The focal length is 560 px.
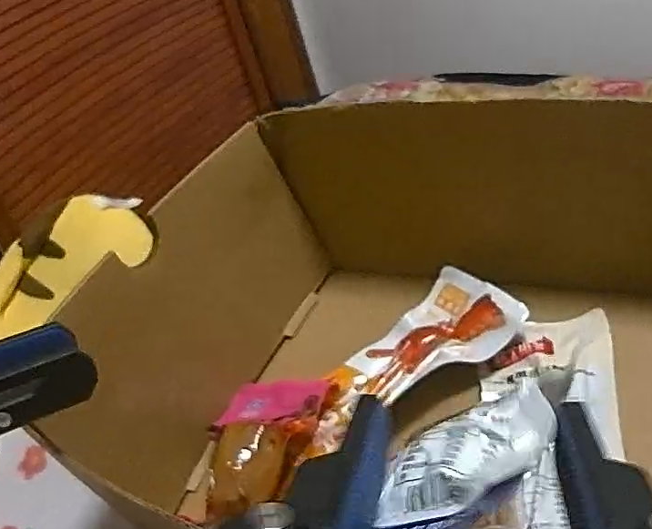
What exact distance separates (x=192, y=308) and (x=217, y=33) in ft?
3.264

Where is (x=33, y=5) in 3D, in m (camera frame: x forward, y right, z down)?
(0.770, -0.512, -0.412)

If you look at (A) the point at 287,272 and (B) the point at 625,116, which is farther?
(A) the point at 287,272

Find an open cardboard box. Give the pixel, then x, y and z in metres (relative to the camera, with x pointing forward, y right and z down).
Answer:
(511, 175), at (0.287, 0.098, -0.049)

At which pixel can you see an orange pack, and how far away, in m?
[251, 457], 0.261 m

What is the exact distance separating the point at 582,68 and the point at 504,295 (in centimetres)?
185.7

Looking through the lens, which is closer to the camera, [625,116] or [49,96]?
[625,116]

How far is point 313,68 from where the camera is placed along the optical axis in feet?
7.740

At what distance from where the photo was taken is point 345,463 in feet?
0.320

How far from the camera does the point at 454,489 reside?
10.0 centimetres

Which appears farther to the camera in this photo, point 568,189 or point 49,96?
point 49,96

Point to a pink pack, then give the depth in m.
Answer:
(269, 398), 0.312 m

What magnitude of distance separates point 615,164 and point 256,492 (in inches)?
9.41

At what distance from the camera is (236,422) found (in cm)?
28.1

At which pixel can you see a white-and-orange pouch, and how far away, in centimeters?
(447, 330), 30.6 centimeters

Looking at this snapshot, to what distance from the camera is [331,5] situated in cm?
212.5

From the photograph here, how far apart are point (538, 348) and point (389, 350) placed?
3.28 inches

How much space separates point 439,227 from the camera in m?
0.335

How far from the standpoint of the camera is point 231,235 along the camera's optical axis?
0.338 m

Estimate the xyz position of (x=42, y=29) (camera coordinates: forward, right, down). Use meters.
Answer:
(0.795, -0.497, -0.376)

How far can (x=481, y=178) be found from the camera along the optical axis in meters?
0.299

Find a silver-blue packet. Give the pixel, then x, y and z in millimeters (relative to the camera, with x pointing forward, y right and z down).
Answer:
[456, 466], at (103, 24, 40)
